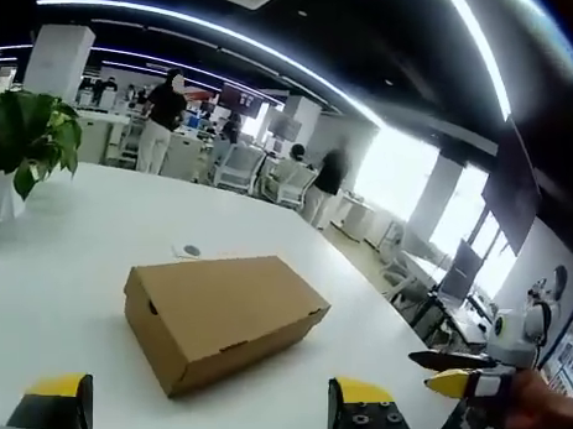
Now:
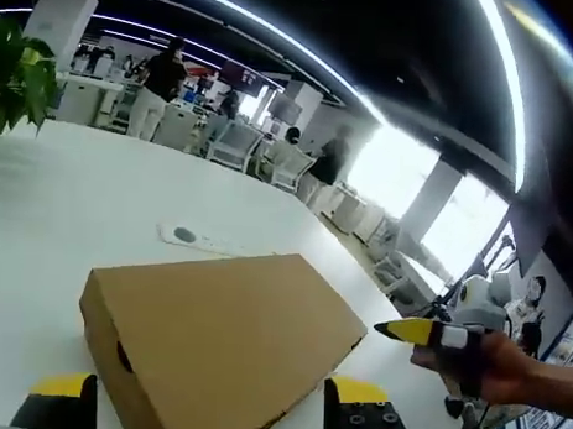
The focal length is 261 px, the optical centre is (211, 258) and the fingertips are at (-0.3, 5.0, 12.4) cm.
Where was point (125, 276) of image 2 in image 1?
[156, 270]
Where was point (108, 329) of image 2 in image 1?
[142, 297]
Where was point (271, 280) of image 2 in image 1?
[250, 271]
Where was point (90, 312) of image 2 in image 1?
[131, 292]
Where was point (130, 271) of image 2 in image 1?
[159, 267]
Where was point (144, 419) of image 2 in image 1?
[164, 346]
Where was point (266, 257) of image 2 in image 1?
[251, 258]
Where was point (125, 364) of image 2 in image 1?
[153, 311]
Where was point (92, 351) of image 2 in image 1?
[130, 321]
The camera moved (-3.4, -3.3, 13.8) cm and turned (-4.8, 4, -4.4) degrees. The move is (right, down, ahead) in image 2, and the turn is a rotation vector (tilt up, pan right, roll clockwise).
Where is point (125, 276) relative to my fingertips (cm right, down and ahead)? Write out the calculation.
Match in image 1: (156, 270)
Lens distortion: small
Without the rotation = (156, 270) rotated by (4.8, -4, 4.4) degrees = (137, 243)
Disparity in y = 243 - 276 = -33 px
Pixels from centre = 243 - 258 = -15 px
Depth = (focal length * move down - pixels from centre * move ahead) / disparity = (261 * (-3.3) - (-15) * 13.8) / (-33) = (-861.3 - (-207)) / (-33) = -654.3 / (-33) = 19.8 cm
Right of the camera: about -6.8 cm
Down from the camera: about 1.4 cm
From the fingertips = (right, down, depth) - fingertips = (-6.8, 1.4, 19.8) - (-0.3, 5.0, 12.4) = (-6.5, -3.6, 7.4) cm
Would the fingertips close on that exact spot? no
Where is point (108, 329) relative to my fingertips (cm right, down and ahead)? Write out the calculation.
Match in image 1: (142, 297)
Lens distortion: small
Without the rotation = (142, 297) rotated by (4.8, -4, 4.4) degrees = (121, 269)
Disparity in y = 269 - 329 = -60 px
Pixels from centre = 269 - 258 = 11 px
Depth = (focal length * move down - pixels from centre * move ahead) / disparity = (261 * (-3.3) - 11 * 13.8) / (-60) = (-861.3 - 151.8) / (-60) = -1013.1 / (-60) = 16.9 cm
Right of the camera: about -7.2 cm
Down from the camera: about 5.0 cm
From the fingertips = (right, down, depth) - fingertips = (-7.2, 5.0, 16.9) - (-0.3, 5.0, 12.4) = (-6.9, 0.0, 4.5) cm
Would the fingertips close on that exact spot? no
